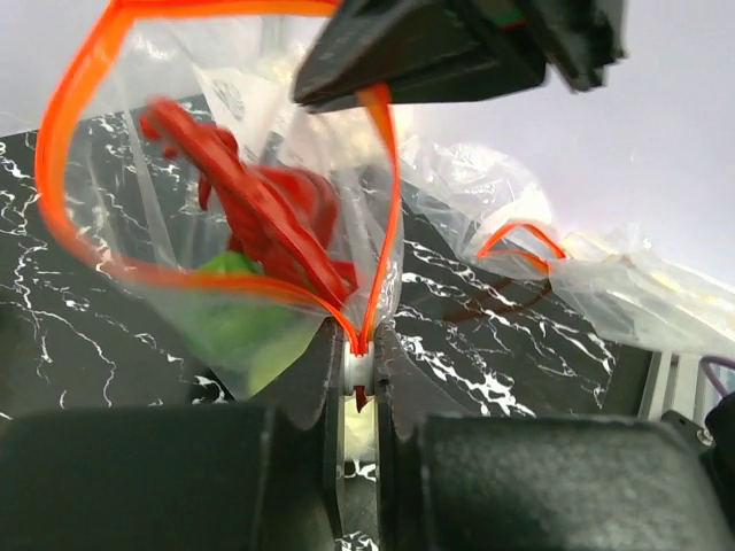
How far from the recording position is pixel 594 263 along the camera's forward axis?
1.431ft

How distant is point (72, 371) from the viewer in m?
0.34

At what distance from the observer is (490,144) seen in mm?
617

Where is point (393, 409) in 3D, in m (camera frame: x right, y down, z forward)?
(0.004, 0.024, 0.082)

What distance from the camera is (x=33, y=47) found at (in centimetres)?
50.1

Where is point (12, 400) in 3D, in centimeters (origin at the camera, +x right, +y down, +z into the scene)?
(-25.0, 8.4, 30.9)

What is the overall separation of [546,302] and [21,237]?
1.807 ft

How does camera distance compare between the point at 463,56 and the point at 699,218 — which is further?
the point at 699,218

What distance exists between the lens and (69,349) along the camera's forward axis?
34.6 cm

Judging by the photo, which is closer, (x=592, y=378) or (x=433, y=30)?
(x=433, y=30)

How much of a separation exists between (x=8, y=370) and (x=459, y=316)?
1.286ft

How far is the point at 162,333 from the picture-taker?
37.7cm

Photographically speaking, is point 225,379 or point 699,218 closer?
point 225,379

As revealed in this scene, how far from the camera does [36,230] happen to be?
42.7 centimetres

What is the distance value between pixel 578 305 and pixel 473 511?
1.574ft

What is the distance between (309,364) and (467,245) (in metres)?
0.42

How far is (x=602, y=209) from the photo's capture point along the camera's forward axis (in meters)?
0.57

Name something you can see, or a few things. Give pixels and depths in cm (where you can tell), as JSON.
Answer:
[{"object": "red lobster", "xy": [270, 224], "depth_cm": 13.6}, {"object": "zipper", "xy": [51, 150]}]
